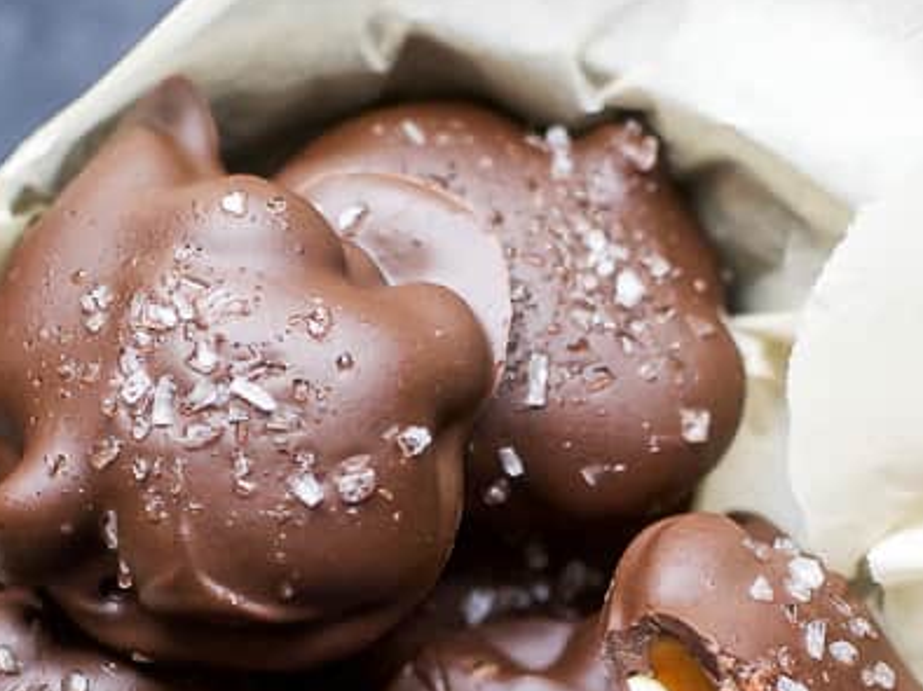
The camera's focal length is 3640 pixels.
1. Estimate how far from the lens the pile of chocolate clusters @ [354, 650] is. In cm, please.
The distance from the camera to the pile of chocolate clusters @ [354, 650] is 31.5 cm.
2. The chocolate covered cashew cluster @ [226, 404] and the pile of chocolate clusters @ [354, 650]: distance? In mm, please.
The distance separating the chocolate covered cashew cluster @ [226, 404] and the pile of chocolate clusters @ [354, 650] is roughly 25 mm.
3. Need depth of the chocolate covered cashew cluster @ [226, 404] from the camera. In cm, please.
The distance between the lens and the chocolate covered cashew cluster @ [226, 404] is 30.4 cm.
